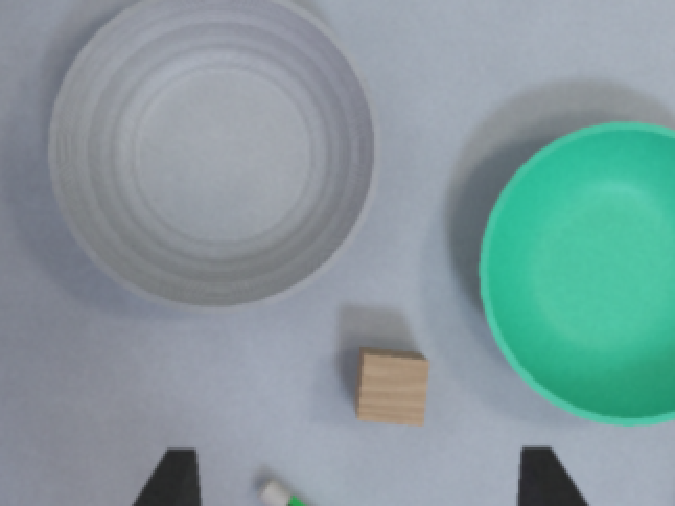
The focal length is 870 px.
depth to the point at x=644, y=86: 36.8 centimeters.
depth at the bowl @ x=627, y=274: 36.4 centimeters.
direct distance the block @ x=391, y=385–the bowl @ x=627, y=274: 11.1 centimeters.
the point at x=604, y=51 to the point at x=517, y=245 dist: 9.3 centimeters.
